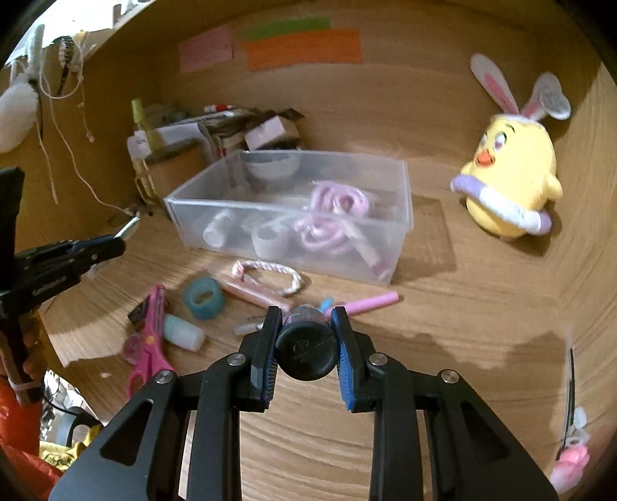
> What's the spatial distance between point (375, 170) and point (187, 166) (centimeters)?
26.4 centimeters.
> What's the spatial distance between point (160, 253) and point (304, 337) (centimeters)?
28.5 centimeters.
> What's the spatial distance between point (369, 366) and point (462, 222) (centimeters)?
31.7 centimeters.
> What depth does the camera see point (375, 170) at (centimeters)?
29.5 centimeters.
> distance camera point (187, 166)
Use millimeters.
297 millimeters.
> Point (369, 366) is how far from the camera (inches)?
2.9 inches.
